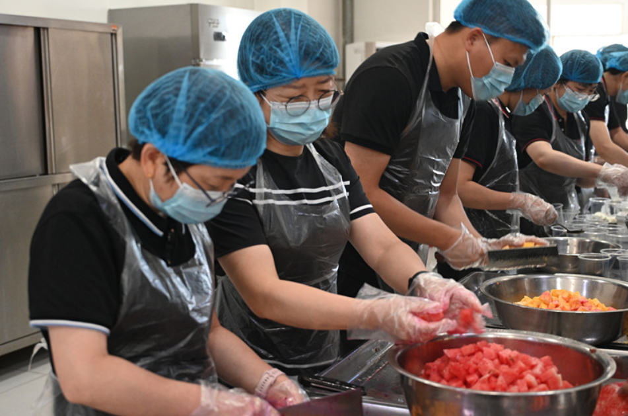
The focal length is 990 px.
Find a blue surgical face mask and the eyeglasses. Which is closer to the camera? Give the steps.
Blue surgical face mask: at (188, 202), depth ≈ 168.5 cm
Eyeglasses: at (306, 102), depth ≈ 205.1 cm
Depths: 168.5 < 205.1
Answer: blue surgical face mask
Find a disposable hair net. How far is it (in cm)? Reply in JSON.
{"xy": [200, 118], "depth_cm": 162.3}
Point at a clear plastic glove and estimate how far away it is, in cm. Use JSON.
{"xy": [395, 317], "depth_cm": 180.5}
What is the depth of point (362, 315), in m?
1.841
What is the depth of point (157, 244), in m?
1.720
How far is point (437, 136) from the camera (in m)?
2.615
